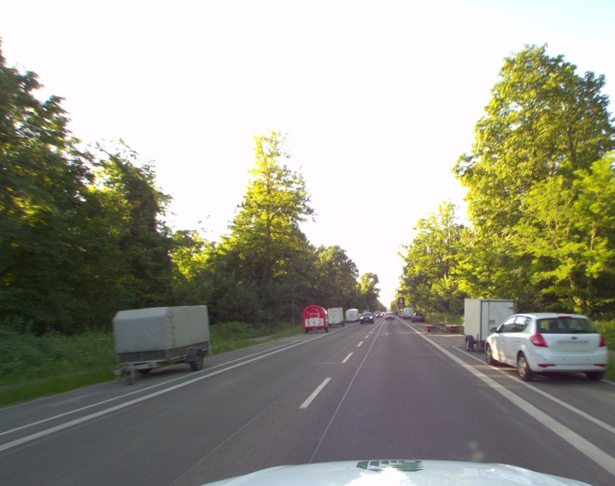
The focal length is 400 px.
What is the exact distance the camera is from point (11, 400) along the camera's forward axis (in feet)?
31.7

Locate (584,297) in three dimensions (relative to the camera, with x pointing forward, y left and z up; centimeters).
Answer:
(2234, -1749, -318)

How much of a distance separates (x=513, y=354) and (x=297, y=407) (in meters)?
5.34

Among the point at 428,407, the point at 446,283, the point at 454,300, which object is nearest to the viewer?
the point at 428,407

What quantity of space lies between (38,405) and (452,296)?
5398 centimetres

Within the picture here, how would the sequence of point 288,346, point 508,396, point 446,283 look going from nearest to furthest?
1. point 508,396
2. point 288,346
3. point 446,283

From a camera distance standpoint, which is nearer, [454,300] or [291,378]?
[291,378]

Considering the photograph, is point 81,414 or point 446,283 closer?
point 81,414

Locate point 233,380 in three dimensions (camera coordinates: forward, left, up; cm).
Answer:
(992, 175, -335)

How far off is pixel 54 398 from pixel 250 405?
220 inches

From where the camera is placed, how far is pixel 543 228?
26385mm

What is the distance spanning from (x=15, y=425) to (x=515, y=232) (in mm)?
27591

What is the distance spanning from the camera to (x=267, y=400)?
7.14 meters

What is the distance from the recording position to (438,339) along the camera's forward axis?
67.9 ft

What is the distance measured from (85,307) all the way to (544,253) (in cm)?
2634

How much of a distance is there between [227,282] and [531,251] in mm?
28806

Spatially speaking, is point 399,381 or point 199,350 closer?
point 399,381

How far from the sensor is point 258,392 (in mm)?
8049

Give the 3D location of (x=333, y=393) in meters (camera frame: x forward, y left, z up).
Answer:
(7.36, -0.50, -2.82)

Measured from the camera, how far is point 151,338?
39.0ft

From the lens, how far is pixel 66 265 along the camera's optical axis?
2492cm

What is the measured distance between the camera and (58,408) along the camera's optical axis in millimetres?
8325

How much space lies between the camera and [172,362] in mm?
12003
